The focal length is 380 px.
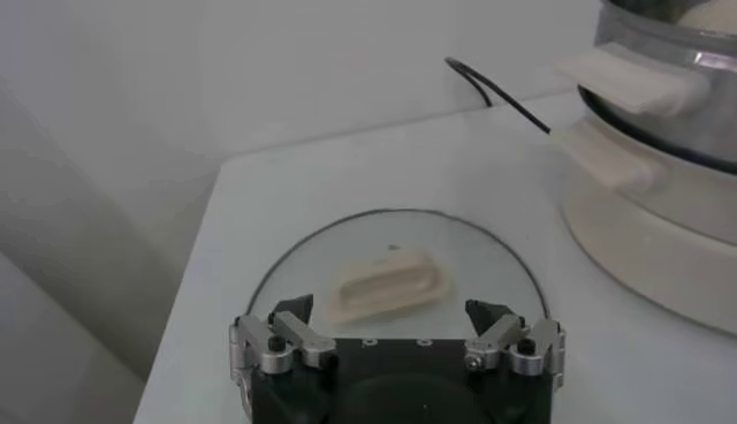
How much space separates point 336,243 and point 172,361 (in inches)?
7.62

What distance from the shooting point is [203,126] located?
57.8 cm

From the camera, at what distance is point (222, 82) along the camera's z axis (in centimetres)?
54.4

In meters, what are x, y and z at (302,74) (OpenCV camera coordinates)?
(-0.100, -0.204, 0.554)

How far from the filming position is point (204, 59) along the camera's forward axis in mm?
522

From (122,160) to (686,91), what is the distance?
68.3 centimetres

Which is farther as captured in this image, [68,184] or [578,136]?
[68,184]

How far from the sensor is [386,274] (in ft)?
1.029

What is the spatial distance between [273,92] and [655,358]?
21.34 inches

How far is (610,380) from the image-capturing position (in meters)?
0.282

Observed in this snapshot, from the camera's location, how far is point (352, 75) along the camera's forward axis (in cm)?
56.6

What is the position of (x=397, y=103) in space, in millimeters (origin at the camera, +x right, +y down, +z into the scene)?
(44, -176, 604)

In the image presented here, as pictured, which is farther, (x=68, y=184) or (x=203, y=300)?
(x=68, y=184)

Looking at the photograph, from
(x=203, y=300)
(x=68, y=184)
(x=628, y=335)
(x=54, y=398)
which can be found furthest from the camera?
(x=68, y=184)

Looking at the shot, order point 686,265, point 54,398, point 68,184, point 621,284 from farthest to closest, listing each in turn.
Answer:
point 68,184 → point 54,398 → point 621,284 → point 686,265

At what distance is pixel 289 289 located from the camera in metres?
0.384

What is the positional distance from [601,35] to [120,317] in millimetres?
944

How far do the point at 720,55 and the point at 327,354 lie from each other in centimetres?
26.7

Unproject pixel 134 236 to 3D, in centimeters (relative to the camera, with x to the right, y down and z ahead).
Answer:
(-42.5, 4.1, 67.6)

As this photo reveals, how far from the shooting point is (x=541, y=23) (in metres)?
0.561

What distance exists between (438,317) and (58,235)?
26.83 inches

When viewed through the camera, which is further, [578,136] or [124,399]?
[124,399]

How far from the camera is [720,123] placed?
225 mm
